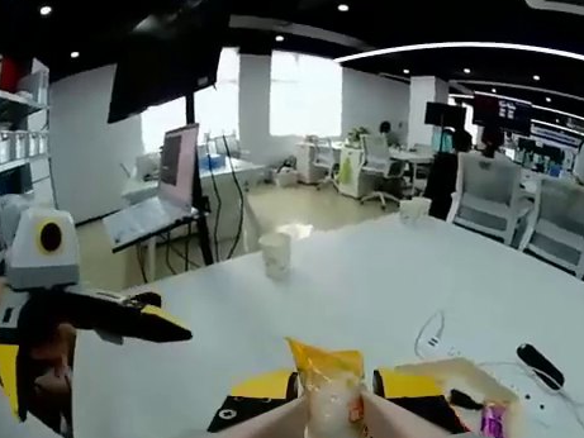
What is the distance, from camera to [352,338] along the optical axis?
402mm

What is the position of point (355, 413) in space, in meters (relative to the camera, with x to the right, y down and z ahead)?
(0.023, 0.081, 0.088)

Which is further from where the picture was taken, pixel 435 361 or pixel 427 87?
pixel 427 87

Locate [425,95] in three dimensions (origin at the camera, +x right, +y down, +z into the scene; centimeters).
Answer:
(276.2, -279.8, 490.5)

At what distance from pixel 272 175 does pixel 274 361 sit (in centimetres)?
461.9

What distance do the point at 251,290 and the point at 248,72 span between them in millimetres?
4696

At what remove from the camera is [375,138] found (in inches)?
133.19

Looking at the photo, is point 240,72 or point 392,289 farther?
point 240,72

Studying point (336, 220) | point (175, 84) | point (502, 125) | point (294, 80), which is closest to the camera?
point (175, 84)

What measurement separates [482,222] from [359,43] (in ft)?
13.057

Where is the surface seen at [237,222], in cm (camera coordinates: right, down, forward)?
(-51.6, 2.4, 250.3)

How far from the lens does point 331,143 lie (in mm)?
4377

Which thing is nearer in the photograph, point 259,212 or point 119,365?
point 119,365

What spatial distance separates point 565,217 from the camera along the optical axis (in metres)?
0.915

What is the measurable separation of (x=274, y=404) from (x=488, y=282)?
2.133 feet

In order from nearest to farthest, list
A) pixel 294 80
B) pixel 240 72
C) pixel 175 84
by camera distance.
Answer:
1. pixel 175 84
2. pixel 240 72
3. pixel 294 80

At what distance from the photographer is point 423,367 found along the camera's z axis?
11.54 inches

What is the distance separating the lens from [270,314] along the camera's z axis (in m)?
0.473

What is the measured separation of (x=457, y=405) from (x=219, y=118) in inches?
186.71

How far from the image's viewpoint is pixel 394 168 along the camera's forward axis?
3389mm

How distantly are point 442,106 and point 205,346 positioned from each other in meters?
3.872

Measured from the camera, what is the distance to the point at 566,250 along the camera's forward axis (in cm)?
92.2

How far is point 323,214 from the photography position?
10.888 ft
